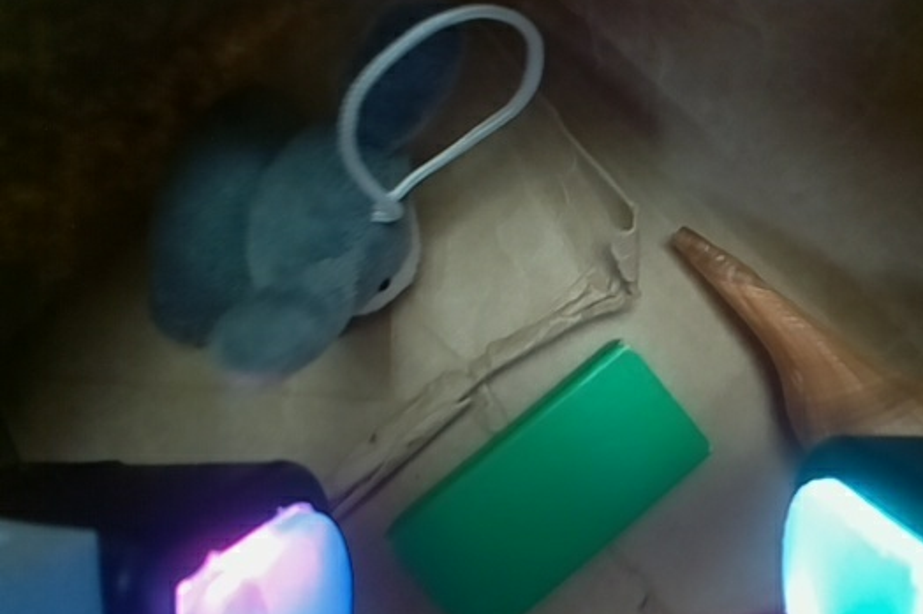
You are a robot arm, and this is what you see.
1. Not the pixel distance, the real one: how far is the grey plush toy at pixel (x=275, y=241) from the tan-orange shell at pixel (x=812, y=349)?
0.101 m
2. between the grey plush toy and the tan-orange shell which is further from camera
The tan-orange shell
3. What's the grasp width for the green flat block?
0.030 m
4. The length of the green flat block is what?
0.061 m
